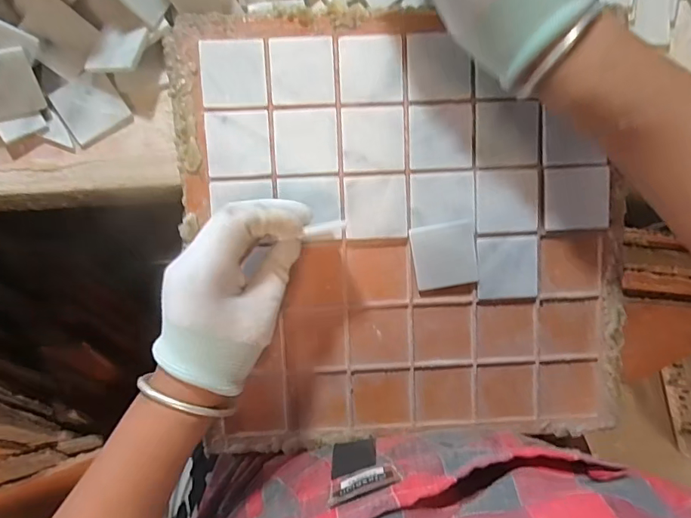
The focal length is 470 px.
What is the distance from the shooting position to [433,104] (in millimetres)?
362

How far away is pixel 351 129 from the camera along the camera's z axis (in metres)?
0.361

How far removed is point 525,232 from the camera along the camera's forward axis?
37.3cm

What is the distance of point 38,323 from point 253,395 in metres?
0.515

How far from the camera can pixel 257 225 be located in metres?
0.279

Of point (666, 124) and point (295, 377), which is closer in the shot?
point (666, 124)

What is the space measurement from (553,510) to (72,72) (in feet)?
1.462

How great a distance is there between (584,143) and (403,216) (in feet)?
0.483

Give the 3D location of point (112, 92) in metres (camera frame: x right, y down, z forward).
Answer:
(-0.194, -0.138, 0.391)

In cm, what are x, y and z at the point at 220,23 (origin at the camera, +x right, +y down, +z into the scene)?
(-9.3, -17.6, 35.5)

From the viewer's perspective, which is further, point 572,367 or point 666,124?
point 572,367

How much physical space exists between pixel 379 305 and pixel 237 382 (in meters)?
0.135

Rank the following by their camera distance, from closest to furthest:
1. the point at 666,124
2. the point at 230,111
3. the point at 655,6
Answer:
the point at 666,124
the point at 230,111
the point at 655,6

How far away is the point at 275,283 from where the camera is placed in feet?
0.984

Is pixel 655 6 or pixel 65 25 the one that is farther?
pixel 655 6

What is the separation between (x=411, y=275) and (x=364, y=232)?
1.98 inches

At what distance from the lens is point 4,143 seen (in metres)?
0.378

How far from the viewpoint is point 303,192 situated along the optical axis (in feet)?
1.189

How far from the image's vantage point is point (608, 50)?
0.276 meters

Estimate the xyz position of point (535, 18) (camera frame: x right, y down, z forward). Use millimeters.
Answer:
(111, -141, 281)

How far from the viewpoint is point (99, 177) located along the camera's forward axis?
1.267 feet

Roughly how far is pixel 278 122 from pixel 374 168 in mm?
80

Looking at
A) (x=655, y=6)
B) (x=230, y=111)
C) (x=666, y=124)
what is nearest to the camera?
(x=666, y=124)
